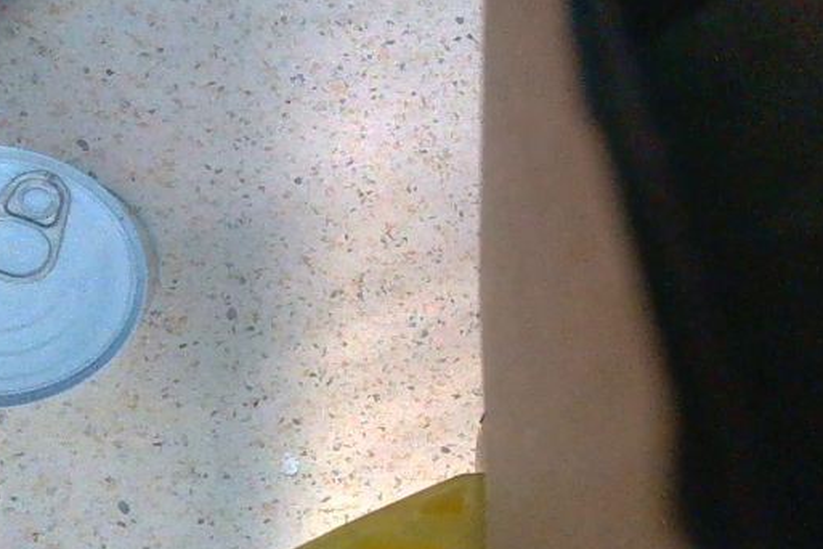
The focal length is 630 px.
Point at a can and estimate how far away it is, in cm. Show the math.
Pixel: (69, 264)
Edges: (68, 166), (68, 389)
Span in the image = 389 - 166 = 223 px
True span ≈ 6.6 cm
Depth = focal length * true span / span in the image = 630 * 6.6 / 223 = 18.6 cm
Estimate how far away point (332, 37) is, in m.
0.273
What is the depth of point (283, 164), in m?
0.267
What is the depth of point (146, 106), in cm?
24.3
